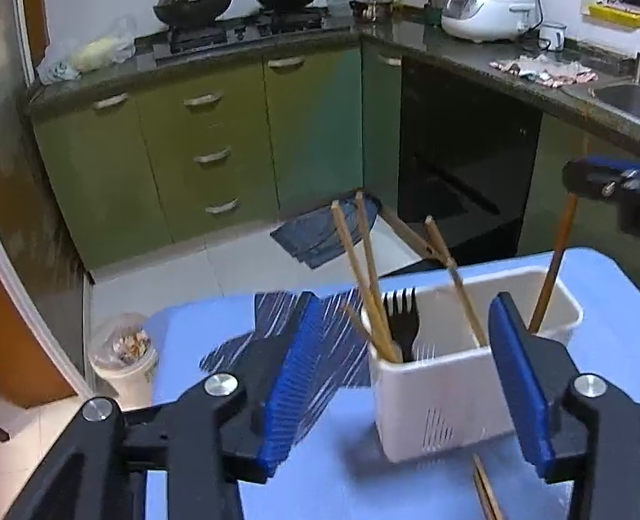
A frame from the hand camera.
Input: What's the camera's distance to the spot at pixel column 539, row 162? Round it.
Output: ~91 cm
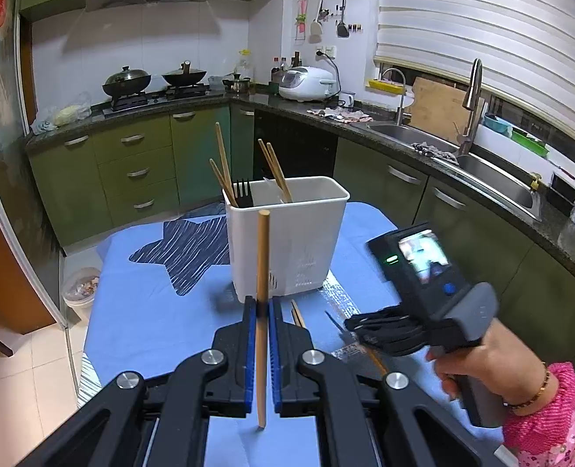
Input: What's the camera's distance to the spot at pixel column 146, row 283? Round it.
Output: ~37 cm
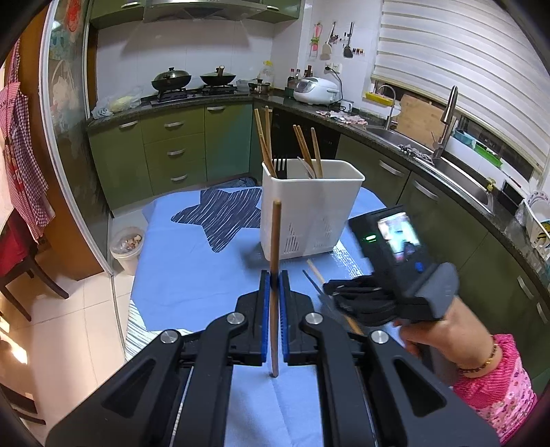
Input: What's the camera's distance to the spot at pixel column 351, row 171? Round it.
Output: ~31 cm
